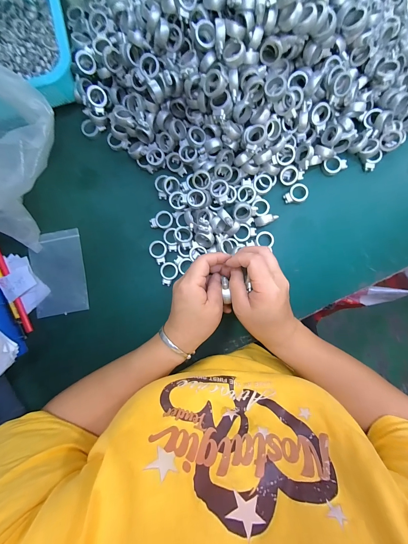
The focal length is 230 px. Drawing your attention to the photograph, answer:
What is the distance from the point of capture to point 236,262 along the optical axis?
0.269 meters

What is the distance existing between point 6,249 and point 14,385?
8.12 inches

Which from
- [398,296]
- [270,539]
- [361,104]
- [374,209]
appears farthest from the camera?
[398,296]

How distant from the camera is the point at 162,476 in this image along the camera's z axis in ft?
0.535

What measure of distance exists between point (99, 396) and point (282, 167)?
14.77 inches

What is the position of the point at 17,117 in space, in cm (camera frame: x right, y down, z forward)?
(-23.0, -19.0, 28.8)

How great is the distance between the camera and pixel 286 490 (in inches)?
6.42

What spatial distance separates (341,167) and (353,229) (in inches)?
3.59

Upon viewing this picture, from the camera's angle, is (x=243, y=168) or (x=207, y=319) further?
(x=243, y=168)

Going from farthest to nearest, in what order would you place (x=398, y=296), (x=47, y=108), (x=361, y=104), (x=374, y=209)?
(x=398, y=296) > (x=374, y=209) > (x=361, y=104) > (x=47, y=108)

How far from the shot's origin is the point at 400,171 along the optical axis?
1.114 ft

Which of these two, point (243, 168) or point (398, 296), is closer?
point (243, 168)

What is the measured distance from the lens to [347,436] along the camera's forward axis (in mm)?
191

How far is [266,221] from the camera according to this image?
12.90 inches

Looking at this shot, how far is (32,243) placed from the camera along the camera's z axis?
35.1cm

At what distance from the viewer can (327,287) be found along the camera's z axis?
34.0cm

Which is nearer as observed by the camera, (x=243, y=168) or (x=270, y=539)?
(x=270, y=539)

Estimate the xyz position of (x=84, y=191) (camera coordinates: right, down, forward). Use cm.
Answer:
(-17.9, -12.0, 34.9)

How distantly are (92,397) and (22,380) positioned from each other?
180 mm

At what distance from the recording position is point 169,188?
34.3cm

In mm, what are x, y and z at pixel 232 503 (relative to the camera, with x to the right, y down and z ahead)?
(19, 156, 158)

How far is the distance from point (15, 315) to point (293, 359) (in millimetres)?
396

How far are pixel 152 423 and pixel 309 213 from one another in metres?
0.325
